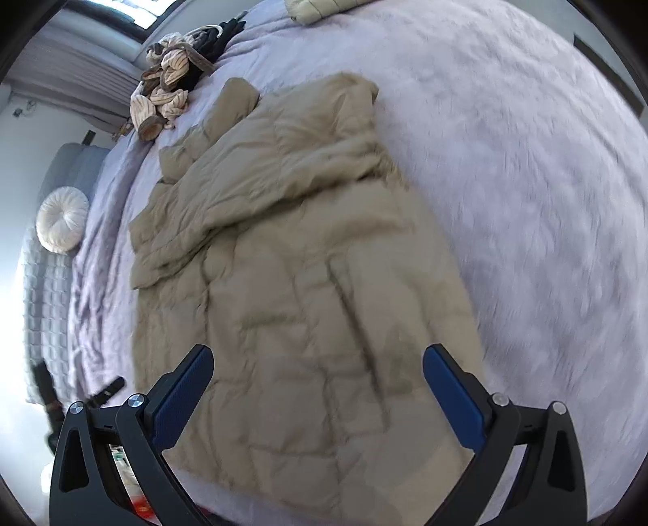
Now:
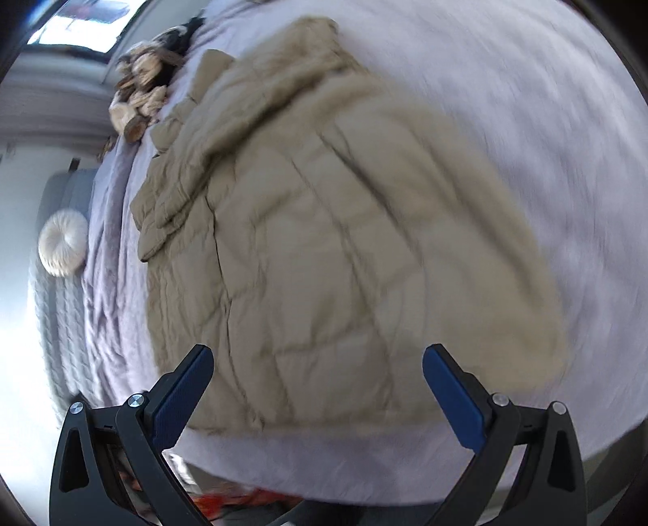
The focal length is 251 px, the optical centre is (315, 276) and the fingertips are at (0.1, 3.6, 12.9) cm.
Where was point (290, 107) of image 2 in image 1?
[304, 208]
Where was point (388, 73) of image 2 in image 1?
[419, 183]
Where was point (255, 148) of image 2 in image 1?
[259, 241]
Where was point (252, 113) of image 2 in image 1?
[261, 203]
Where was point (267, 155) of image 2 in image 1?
[269, 259]
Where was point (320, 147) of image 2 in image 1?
[324, 281]
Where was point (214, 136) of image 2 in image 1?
[216, 212]
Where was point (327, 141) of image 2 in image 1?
[334, 273]
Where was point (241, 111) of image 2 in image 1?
[250, 195]
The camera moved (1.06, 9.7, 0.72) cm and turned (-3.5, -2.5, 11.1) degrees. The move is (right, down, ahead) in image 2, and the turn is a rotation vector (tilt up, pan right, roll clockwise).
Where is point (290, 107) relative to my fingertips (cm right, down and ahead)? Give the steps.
In image 1: (304, 208)
Lens distortion: too large to triangulate
Depth by eye ≈ 20.5 cm
Right of the camera ≈ -2.4 cm
Down from the camera ≈ -16.8 cm
Offset = (right, down, depth) - fingertips = (-2.4, -16.8, 20.5) - (0.1, 3.6, 12.9) = (-2.5, -20.4, 7.6) cm
Is that point where the fingertips would close? no
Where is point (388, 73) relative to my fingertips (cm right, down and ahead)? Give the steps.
In image 1: (419, 183)
Lens distortion: too large to triangulate
Depth by eye ≈ 17.8 cm
Right of the camera ≈ 7.2 cm
Down from the camera ≈ -20.1 cm
Offset = (right, down, depth) - fingertips = (7.2, -20.1, 17.8) - (0.1, 3.6, 12.9) = (7.1, -23.7, 4.9) cm
Is that point where the fingertips would close? no
